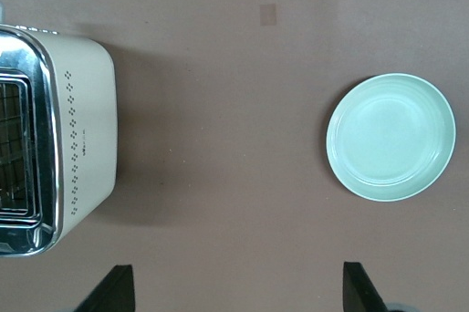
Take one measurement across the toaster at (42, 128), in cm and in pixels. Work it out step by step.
Physical size ≈ 24.0 cm
Edge pixels: (42, 30), (42, 251)
Size in the image = 251 − 30 = 221 px
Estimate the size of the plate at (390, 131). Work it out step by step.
Physical size ≈ 19.8 cm
Edge pixels: (391, 74), (391, 201)
Size in the image = 201 − 74 = 127 px
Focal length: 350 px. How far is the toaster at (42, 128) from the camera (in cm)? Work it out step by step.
Distance from the camera = focal length × physical size ÷ size in the image = 350 × 24.0 ÷ 221 = 38.0 cm
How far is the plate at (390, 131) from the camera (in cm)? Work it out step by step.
Distance from the camera = focal length × physical size ÷ size in the image = 350 × 19.8 ÷ 127 = 54.6 cm
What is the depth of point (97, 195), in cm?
47.4
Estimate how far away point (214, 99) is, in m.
0.537
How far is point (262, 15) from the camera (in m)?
0.514
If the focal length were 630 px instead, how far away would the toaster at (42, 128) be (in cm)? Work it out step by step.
Distance from the camera = focal length × physical size ÷ size in the image = 630 × 24.0 ÷ 221 = 68.4 cm
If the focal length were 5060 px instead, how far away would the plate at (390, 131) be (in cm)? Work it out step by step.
Distance from the camera = focal length × physical size ÷ size in the image = 5060 × 19.8 ÷ 127 = 788.9 cm
